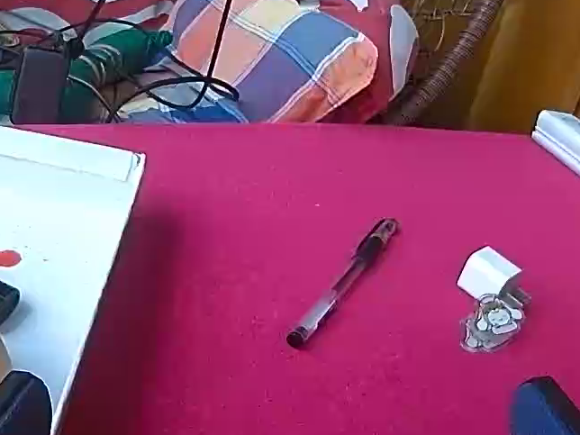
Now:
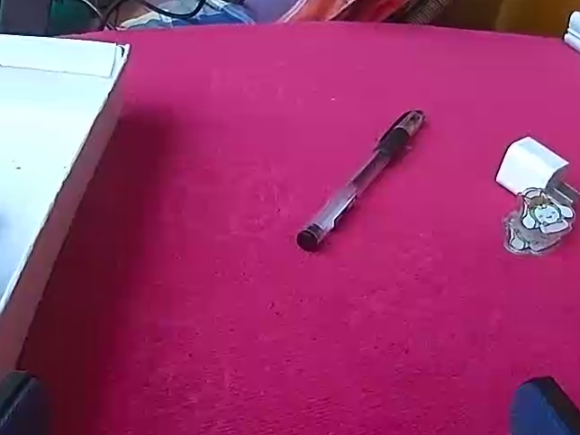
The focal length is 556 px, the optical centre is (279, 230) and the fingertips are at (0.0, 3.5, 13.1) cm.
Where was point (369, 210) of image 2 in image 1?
[347, 313]
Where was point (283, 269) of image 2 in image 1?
[275, 364]
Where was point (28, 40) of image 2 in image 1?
[53, 140]
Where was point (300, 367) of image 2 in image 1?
out of view
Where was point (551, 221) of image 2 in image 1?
[502, 323]
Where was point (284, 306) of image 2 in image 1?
[276, 395]
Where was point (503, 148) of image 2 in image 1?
[465, 256]
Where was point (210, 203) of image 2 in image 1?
[214, 302]
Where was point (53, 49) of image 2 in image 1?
[75, 150]
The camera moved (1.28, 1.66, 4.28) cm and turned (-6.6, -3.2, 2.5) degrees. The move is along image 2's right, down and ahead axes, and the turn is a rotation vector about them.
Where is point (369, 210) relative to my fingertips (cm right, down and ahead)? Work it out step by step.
Same point in image 1: (347, 313)
Lens distortion: small
Corrected for the turn = (347, 313) rotated by (6.6, 3.2, -2.5) degrees = (380, 245)
Parallax in y = 245 - 210 = 35 px
Pixels from centre = 245 - 230 = 15 px
Depth = (focal length × move down - pixels from centre × move ahead) / parallax = (556 × 1.66 - 15 × 4.28) / 35 = (922.96 - 64.2) / 35 = 858.76 / 35 = 24.5 cm
Right of the camera = (x - centre x) × depth / focal length = (369 - 279) × 24.5 / 556 = 4.0 cm
Down from the camera = (y - centre y) × depth / focal length = (210 - 230) × 24.5 / 556 = -0.9 cm
Offset = (right, down, depth) - fingertips = (4.0, -0.9, 24.5) - (0.0, 3.5, 13.1) = (4.0, -4.4, 11.4) cm
Is that point where the fingertips would close? no
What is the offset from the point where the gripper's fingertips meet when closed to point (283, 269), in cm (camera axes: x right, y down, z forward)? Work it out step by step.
Same point in image 1: (275, 364)
Lens distortion: too large to triangulate
Depth ≈ 20.8 cm
Right of the camera = (x - centre x) × depth / focal length = (283 - 279) × 20.8 / 556 = 0.1 cm
Down from the camera = (y - centre y) × depth / focal length = (269 - 230) × 20.8 / 556 = 1.5 cm
Offset = (right, down, depth) - fingertips = (0.1, 1.5, 20.8) - (0.0, 3.5, 13.1) = (0.1, -2.0, 7.7) cm
Is that point where the fingertips would close? no
